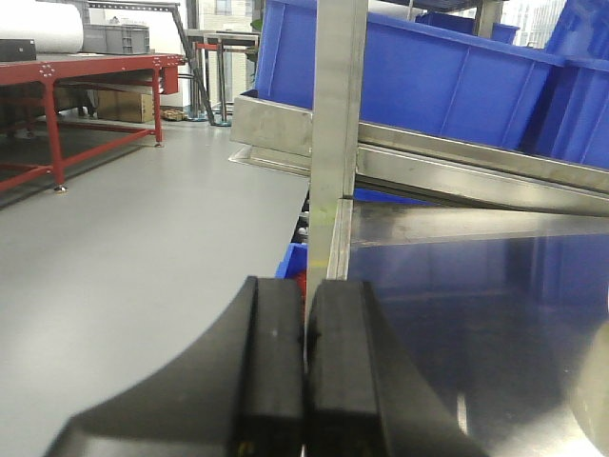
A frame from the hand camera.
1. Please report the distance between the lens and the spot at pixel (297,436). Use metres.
Roughly 0.073 metres.
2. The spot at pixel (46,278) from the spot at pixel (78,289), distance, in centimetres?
Roughly 16.7 centimetres.
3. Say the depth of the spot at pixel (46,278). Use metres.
Roughly 1.785 metres.
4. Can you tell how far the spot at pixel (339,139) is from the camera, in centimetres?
Roughly 64.3 centimetres.
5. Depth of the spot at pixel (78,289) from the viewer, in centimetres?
Roughly 172.1 centimetres.
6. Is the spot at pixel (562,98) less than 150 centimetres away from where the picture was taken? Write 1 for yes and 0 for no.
1
